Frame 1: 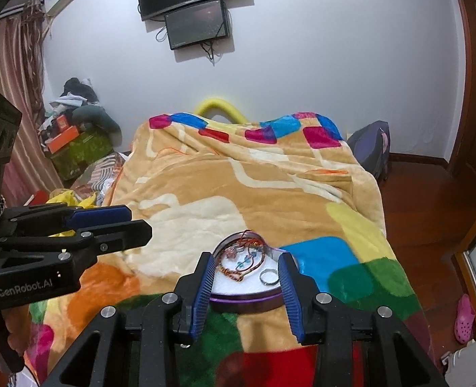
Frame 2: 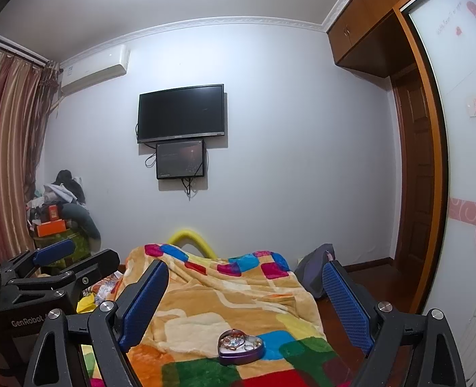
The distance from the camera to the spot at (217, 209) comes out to 1663 mm.
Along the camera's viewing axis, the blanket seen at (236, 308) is 532 mm out.
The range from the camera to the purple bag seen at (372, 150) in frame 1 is 1094 mm.
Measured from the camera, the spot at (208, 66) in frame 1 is 1211 mm away.
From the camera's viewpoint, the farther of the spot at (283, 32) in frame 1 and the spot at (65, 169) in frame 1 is the spot at (65, 169) in frame 1.
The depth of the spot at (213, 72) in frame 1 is 1235 mm.
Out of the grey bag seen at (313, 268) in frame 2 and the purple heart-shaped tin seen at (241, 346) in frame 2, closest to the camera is the purple heart-shaped tin.
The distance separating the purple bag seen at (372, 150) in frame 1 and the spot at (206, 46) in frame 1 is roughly 1248 mm.
